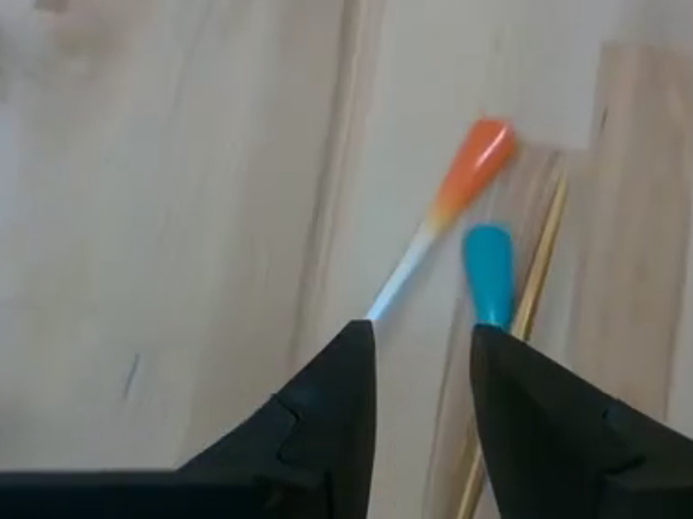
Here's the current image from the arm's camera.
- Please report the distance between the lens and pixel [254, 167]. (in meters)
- Roughly 0.224 meters.
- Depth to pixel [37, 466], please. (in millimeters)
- 211 millimeters or so.
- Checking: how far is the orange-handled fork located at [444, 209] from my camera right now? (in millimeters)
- Roughly 223 millimeters from the viewpoint.
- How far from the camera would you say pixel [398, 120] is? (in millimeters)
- I'd say 227 millimeters.
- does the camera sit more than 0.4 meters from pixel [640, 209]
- no
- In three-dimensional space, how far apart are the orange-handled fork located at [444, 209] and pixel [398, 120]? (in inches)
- That's roughly 1.5 inches.
